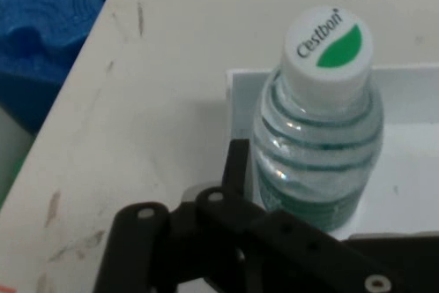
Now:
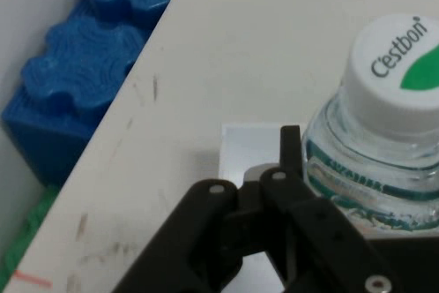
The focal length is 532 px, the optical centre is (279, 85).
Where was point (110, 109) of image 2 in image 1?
[84, 50]
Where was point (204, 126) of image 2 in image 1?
[207, 68]
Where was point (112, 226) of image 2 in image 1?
[92, 207]
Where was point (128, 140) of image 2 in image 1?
[109, 91]
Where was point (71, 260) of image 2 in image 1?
[40, 255]
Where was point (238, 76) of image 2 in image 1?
out of view
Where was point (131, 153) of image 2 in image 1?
[114, 107]
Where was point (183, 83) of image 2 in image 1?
[178, 11]
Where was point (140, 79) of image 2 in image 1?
[122, 8]
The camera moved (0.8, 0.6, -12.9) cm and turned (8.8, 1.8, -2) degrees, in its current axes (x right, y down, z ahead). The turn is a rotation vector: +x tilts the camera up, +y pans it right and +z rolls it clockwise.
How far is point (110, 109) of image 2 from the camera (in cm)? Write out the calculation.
In image 1: (84, 50)
Lens distortion: small
Without the rotation = (84, 50) rotated by (-8.8, -1.8, 2) degrees = (65, 125)
Parallax in x = 65 - 110 = -45 px
Pixels from centre = 65 - 279 = -214 px
Depth = (focal length * move right - pixels from centre * move ahead) / parallax = (532 * 0.8 - (-214) * (-12.9)) / (-45) = (425.6 - 2760.6) / (-45) = -2335 / (-45) = 51.9 cm
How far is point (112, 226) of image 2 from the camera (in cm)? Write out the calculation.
In image 1: (92, 207)
Lens distortion: small
Without the rotation = (92, 207) rotated by (-8.8, -1.8, 2) degrees = (57, 291)
Parallax in y = 291 - 226 = 65 px
Pixels from centre = 291 - 85 = 206 px
Depth = (focal length * move down - pixels from centre * move ahead) / parallax = (532 * 0.6 - 206 * (-12.9)) / 65 = (319.2 - (-2657.4)) / 65 = 2976.6 / 65 = 45.8 cm
